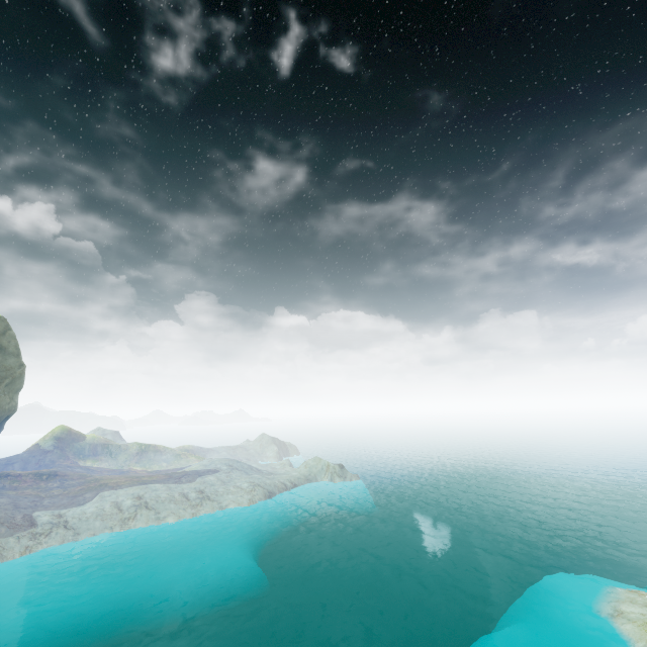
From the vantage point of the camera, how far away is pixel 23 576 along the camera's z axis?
90.8ft

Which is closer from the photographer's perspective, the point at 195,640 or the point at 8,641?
the point at 8,641

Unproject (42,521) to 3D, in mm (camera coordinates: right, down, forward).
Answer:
(-29240, 20600, 33719)

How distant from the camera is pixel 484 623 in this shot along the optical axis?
33.5 m

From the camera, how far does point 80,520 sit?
116 ft

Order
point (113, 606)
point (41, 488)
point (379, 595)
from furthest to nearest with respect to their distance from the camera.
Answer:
point (41, 488) → point (379, 595) → point (113, 606)

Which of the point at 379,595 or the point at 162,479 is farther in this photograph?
the point at 162,479

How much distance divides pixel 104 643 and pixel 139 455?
44.6m

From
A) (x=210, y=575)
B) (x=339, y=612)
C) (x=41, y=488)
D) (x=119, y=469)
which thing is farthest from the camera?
(x=119, y=469)

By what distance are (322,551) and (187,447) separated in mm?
45086

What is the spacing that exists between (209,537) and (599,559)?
54404 mm

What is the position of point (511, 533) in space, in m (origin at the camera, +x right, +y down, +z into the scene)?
(33.35, 37.31, 57.53)

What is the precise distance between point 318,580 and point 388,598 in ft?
30.6

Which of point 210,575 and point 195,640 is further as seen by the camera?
point 210,575

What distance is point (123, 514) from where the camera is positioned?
3738 centimetres

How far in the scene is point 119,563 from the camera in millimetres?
31297

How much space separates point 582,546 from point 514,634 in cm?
4643

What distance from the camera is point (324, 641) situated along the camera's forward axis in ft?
102

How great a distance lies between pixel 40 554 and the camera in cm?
3044

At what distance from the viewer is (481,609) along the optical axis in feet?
118

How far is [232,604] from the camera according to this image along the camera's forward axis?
28.8 metres

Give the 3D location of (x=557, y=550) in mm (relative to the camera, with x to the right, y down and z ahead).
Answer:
(35991, 34903, 49750)

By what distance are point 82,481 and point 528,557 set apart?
65.0 meters
